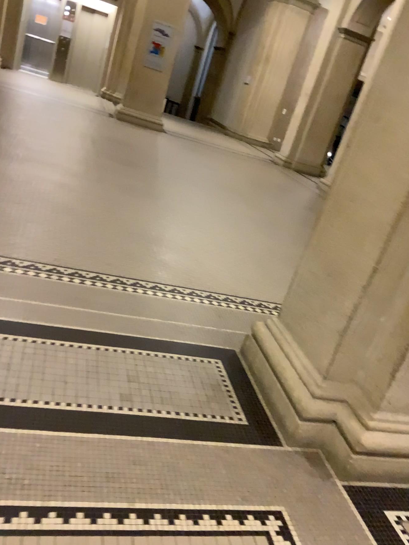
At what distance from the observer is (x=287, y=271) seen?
4.22 m

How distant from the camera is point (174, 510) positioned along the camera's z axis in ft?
5.14

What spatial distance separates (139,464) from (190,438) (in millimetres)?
261

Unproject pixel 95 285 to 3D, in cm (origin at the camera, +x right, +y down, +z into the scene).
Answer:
(-64, 8, 291)

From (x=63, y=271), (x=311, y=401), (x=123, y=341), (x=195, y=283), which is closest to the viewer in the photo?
(x=311, y=401)

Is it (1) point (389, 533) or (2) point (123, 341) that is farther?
(2) point (123, 341)

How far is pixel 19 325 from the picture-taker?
90.6 inches

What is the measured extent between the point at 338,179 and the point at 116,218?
246cm

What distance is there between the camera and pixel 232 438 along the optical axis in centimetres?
198

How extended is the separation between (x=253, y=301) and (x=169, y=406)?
52.8 inches

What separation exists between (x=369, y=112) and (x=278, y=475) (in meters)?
1.48

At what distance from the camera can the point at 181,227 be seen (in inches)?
176

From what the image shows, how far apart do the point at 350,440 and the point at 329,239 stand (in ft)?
2.75

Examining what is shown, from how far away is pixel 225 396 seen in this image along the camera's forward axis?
7.37 ft

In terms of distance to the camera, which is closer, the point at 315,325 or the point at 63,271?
the point at 315,325

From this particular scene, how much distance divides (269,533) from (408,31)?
1866 mm

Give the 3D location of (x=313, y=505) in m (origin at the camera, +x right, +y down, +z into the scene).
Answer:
(0.39, 0.83, 1.76)

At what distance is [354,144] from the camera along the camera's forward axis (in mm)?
2053

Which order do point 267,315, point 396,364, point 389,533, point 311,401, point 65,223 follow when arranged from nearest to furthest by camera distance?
1. point 389,533
2. point 396,364
3. point 311,401
4. point 267,315
5. point 65,223

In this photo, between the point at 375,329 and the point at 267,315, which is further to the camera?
the point at 267,315

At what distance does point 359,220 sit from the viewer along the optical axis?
76.8 inches

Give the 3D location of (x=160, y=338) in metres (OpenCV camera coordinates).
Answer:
(-0.23, 0.34, 2.55)

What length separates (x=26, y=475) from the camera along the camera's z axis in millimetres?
1534
